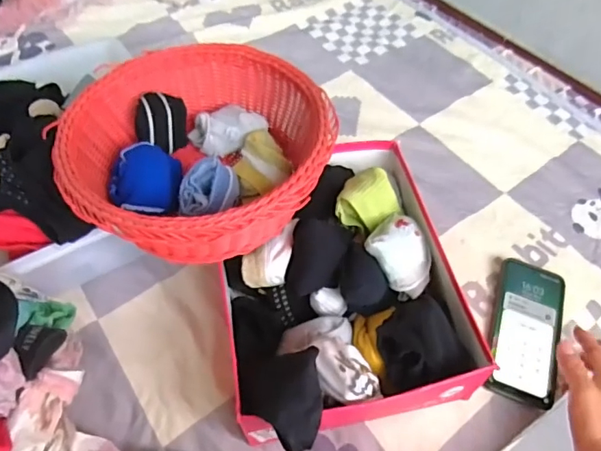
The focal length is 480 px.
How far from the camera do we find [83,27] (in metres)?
0.927

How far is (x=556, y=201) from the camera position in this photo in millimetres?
693

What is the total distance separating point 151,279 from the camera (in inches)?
25.24

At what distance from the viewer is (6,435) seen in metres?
0.458

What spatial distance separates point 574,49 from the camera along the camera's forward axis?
1.315 meters

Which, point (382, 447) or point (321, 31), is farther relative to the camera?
point (321, 31)

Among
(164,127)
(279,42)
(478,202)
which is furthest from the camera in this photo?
(279,42)

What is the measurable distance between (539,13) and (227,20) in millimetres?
888

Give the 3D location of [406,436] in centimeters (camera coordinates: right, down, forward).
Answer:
(11.2, 22.3, 51.1)

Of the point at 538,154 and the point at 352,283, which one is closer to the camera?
the point at 352,283

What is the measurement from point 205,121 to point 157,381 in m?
0.304

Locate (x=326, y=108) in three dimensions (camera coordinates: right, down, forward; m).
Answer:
(0.028, -0.125, 0.518)

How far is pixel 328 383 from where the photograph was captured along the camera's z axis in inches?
17.36

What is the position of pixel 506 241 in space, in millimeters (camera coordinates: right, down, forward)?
(271, 21, 636)

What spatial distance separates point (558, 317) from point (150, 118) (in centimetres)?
53.0

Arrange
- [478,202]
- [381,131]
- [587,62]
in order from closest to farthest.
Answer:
[478,202], [381,131], [587,62]

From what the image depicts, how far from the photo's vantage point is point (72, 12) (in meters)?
0.938

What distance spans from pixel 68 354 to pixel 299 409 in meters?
0.310

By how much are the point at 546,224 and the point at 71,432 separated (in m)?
0.626

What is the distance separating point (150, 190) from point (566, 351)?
46.5cm

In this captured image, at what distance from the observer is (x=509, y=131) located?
0.770 m

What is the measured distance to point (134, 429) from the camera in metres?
0.513

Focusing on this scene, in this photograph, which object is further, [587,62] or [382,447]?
[587,62]
